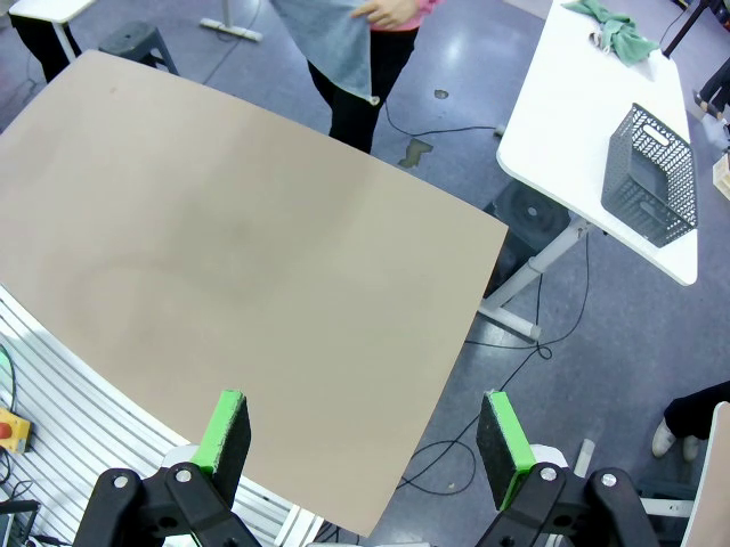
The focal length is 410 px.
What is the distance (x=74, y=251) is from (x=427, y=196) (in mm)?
674

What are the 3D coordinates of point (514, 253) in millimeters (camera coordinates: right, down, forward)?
(522, -106, 1398)

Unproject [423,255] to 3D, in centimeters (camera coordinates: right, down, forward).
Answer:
(9.8, -4.8, 71.0)

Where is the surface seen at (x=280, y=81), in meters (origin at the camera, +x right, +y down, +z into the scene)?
(-0.469, -1.091, 2.019)

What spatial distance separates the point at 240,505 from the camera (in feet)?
2.10

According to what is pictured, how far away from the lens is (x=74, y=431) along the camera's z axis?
0.64 metres

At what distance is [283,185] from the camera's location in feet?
2.39

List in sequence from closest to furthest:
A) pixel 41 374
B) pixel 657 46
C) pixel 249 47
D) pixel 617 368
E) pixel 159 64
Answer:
1. pixel 41 374
2. pixel 657 46
3. pixel 617 368
4. pixel 159 64
5. pixel 249 47

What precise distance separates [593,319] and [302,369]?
1.58 metres

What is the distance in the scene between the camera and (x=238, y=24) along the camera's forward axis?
2.20m

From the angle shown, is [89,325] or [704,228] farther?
[704,228]

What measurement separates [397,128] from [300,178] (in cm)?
138.6

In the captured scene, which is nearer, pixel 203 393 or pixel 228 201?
pixel 203 393

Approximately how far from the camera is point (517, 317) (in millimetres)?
1623

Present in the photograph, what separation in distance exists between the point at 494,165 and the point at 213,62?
1676 millimetres

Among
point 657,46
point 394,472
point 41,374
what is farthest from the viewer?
point 657,46

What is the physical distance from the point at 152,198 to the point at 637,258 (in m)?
2.19

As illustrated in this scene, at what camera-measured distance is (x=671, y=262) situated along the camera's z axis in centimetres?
79.8

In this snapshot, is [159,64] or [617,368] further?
[159,64]

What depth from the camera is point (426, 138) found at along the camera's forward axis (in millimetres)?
1962

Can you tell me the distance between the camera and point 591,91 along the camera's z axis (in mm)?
987

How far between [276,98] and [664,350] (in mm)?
2381

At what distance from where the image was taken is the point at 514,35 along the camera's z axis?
2471 millimetres
